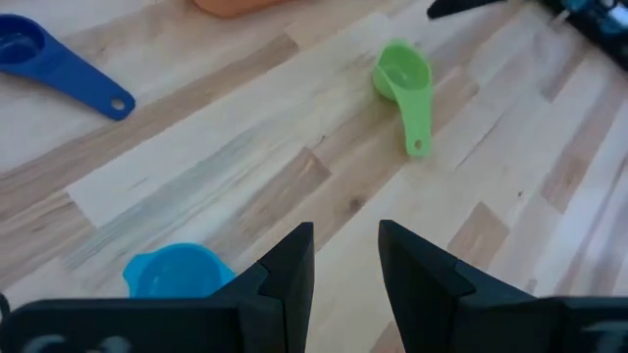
(1) Keeping the gripper fixed, does the light blue cup at (x=182, y=271) need to slide rightward to come in line with it? Reply YES or NO.
Solution: YES
(2) To bring the green cup at (x=402, y=73) to the blue handle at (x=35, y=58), should the robot move it toward the left or the right side of the image?
Solution: left
(3) Looking at the green cup at (x=402, y=73), would the blue handle have to come closer to the camera or go farther from it to end up there?
Solution: farther
(4) To drag the blue handle across to the light blue cup at (x=182, y=271), does it go up or down in the image?
Solution: down
(5) Using the light blue cup at (x=182, y=271) as the baseline, is the green cup at (x=402, y=73) farther from the camera or closer to it?
Solution: farther
